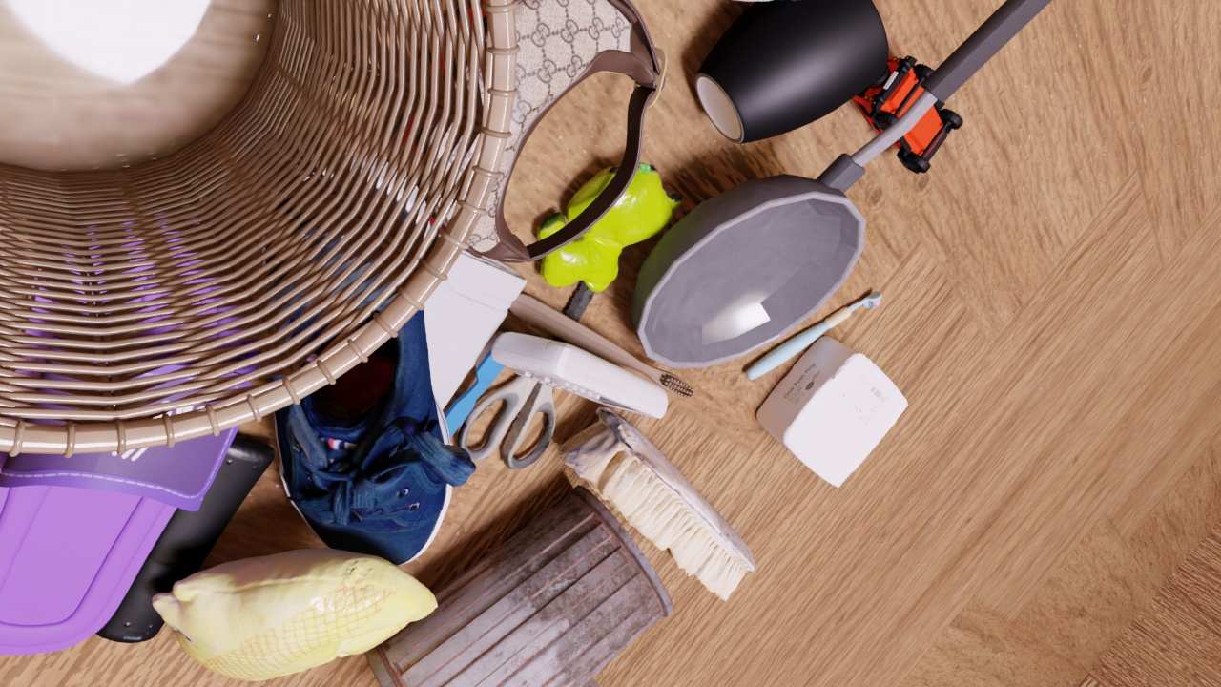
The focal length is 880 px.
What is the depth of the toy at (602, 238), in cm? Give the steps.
Opposite edges: (657, 171), (546, 282)
Physical span across the line of sight ~ 10.2 cm
Span in the image = sqrt((657 - 546)**2 + (282 - 171)**2) = 157 px
Distance = focal length * physical span / span in the image = 880 * 10.2 / 157 = 57.2 cm
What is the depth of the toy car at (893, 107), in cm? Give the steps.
Opposite edges: (863, 91), (928, 169)
Physical span across the line of sight ~ 7.7 cm
Span in the image = sqrt((928 - 863)**2 + (169 - 91)**2) = 102 px
Distance = focal length * physical span / span in the image = 880 * 7.7 / 102 = 66.4 cm
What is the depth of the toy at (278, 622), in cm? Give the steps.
Opposite edges: (178, 638), (424, 584)
Physical span across the line of sight ~ 15.5 cm
Span in the image = sqrt((424 - 178)**2 + (638 - 584)**2) = 252 px
Distance = focal length * physical span / span in the image = 880 * 15.5 / 252 = 54.1 cm
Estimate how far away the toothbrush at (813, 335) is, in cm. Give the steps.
Opposite edges: (745, 375), (882, 293)
Physical span across the line of sight ~ 14.1 cm
Span in the image = sqrt((882 - 745)**2 + (375 - 293)**2) = 160 px
Distance = focal length * physical span / span in the image = 880 * 14.1 / 160 = 77.5 cm
